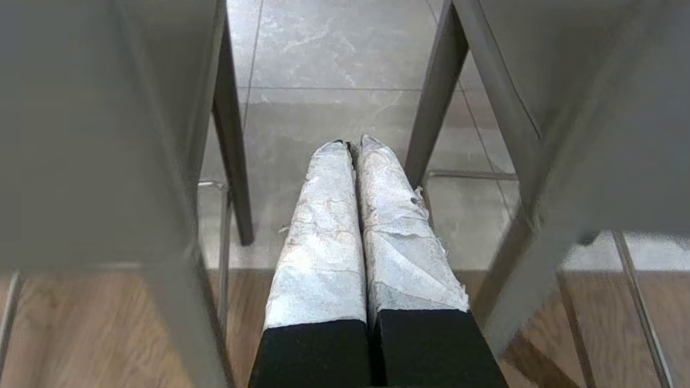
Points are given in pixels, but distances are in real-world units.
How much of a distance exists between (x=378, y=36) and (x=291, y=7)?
333 mm

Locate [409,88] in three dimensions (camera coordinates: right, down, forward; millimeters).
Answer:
(174, -287, 1324)

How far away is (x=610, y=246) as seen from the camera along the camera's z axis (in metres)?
1.006

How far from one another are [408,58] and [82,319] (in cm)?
108.6

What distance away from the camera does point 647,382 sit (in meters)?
0.820

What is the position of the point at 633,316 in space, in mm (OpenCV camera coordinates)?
(514, 218, 901)

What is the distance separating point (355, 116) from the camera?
122.6 cm

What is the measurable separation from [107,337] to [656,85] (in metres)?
0.826

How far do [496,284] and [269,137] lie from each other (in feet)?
2.673

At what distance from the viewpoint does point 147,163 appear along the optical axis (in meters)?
0.235

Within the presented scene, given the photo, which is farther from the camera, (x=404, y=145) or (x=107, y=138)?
(x=404, y=145)

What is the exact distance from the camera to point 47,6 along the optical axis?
0.555 ft

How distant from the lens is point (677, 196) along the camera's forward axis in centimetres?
31.4

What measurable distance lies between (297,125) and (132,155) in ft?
3.191

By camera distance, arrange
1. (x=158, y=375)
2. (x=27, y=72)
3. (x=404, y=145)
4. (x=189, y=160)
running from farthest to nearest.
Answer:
(x=404, y=145) > (x=158, y=375) > (x=189, y=160) > (x=27, y=72)

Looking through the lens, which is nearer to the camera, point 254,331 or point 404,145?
point 254,331

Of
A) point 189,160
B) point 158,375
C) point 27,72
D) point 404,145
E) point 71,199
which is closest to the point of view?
point 27,72

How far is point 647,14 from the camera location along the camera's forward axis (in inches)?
9.21

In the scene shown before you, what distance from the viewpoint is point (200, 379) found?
43.4 centimetres

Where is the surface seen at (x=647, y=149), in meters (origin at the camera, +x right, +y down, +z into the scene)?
(0.169, -0.026, 0.282)

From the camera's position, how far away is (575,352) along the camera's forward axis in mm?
845

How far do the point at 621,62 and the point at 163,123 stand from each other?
0.234 meters
